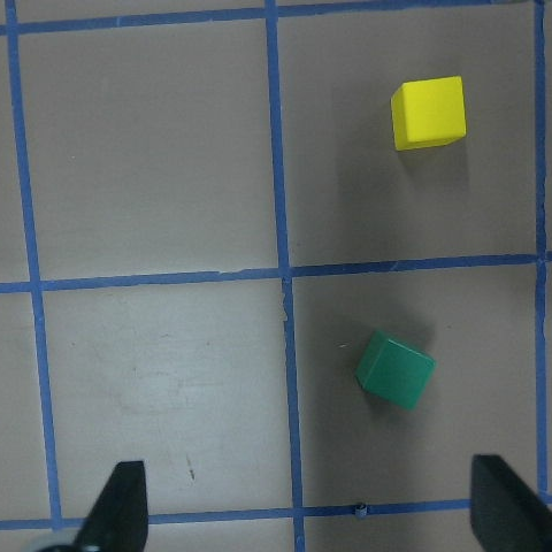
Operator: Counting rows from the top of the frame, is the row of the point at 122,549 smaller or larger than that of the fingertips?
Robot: larger
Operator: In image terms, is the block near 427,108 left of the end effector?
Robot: nope
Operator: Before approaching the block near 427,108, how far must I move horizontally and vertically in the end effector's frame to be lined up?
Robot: right 0.121 meters and up 0.165 meters
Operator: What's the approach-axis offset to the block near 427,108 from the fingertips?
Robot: ~0.303 meters
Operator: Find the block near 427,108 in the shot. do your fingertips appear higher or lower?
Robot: lower
